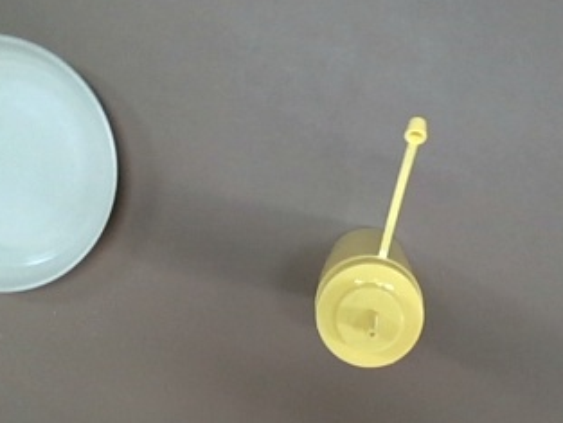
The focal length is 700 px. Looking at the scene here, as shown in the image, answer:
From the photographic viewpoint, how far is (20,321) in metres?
0.59

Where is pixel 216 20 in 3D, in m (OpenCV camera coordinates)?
(-0.049, -0.146, 0.547)

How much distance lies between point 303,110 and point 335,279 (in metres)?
0.19

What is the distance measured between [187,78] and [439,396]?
0.33m

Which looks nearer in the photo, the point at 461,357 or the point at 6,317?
the point at 461,357

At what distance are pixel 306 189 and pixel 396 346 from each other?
193mm

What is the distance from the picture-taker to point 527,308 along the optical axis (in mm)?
541

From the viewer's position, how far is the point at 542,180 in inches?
20.90

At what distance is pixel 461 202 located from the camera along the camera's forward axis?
0.54m

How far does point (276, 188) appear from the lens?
55.4 centimetres

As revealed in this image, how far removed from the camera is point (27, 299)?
23.05 inches

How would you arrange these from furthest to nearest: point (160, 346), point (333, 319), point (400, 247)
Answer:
point (160, 346), point (400, 247), point (333, 319)

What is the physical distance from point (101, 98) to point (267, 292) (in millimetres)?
202

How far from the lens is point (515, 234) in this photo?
0.54 m

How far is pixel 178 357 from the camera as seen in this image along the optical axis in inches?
22.66

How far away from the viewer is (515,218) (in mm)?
536

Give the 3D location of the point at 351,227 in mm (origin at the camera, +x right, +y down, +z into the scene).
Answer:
(56, 13, 550)

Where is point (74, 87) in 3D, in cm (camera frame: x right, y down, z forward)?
(-15.9, -9.5, 54.8)

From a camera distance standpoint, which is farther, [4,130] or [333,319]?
[4,130]

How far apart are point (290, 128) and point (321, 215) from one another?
0.234ft

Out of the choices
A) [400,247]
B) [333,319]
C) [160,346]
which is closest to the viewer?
[333,319]

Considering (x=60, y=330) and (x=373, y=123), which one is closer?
(x=373, y=123)

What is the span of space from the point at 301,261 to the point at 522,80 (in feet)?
0.72
